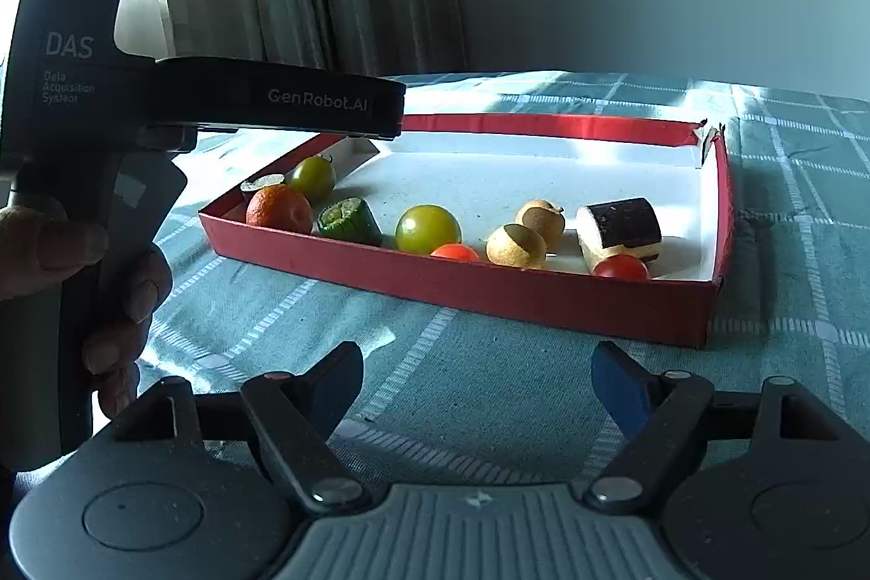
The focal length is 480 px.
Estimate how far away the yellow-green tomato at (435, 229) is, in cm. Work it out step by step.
Actual span ≈ 3.5 cm
Edge pixels: (396, 229), (460, 229)
Apparent span = 460 − 396 = 64 px
Distance from the camera = focal length × actual span ÷ apparent span = 480 × 3.5 ÷ 64 = 26.2 cm
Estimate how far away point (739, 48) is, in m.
0.912
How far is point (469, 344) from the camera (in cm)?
20.9
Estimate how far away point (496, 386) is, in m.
0.185
